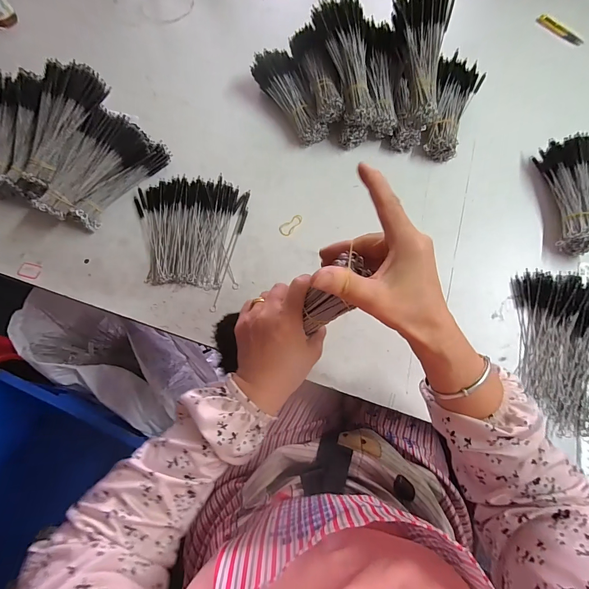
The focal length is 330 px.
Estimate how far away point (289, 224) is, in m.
0.58
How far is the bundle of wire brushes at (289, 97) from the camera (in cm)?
64.9
